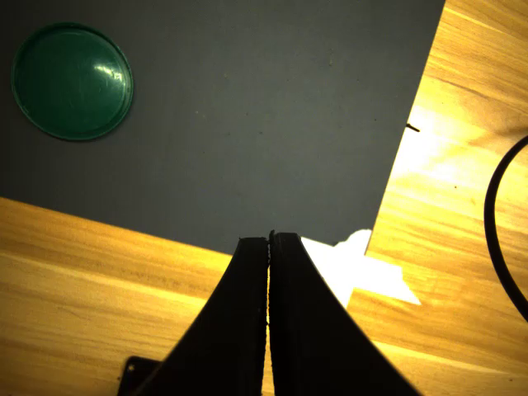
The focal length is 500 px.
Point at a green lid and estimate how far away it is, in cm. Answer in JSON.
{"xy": [72, 84], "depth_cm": 37.8}
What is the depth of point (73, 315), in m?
0.403
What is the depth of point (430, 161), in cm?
46.2
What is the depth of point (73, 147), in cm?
38.9
